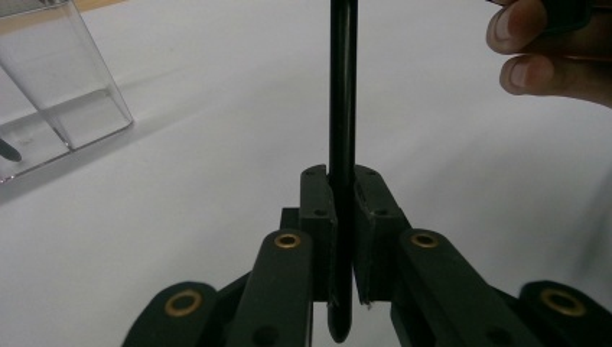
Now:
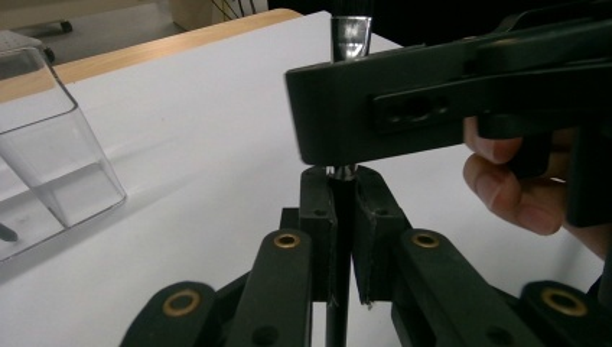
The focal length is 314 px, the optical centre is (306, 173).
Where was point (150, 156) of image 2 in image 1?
[161, 84]
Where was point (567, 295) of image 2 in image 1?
on the gripper
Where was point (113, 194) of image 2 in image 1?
[120, 119]
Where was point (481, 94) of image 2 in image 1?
moved
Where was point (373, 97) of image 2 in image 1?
moved
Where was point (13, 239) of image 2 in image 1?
[16, 159]
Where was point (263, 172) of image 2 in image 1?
[283, 101]
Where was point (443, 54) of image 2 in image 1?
moved
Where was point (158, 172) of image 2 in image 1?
[168, 99]
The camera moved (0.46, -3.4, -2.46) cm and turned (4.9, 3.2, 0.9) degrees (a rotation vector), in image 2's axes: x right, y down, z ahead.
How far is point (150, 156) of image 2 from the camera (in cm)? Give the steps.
Same point in image 1: (161, 84)
Lens distortion: small
Without the rotation = (161, 84) rotated by (-4.9, -3.2, -0.9) degrees = (141, 113)
Disparity in y = 113 − 156 = -43 px
Pixels from centre = 113 − 173 = -60 px
Depth = (focal length × move down − pixels from centre × move ahead) ÷ disparity = (314 × (-3.4) − (-60) × (-2.46)) ÷ (-43) = (-1067.6 − 147.6) ÷ (-43) = -1215.2 ÷ (-43) = 28.3 cm
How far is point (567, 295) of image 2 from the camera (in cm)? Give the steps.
Same point in image 1: it moves with the camera, so can't triangulate
Depth by eye ≈ 5.7 cm
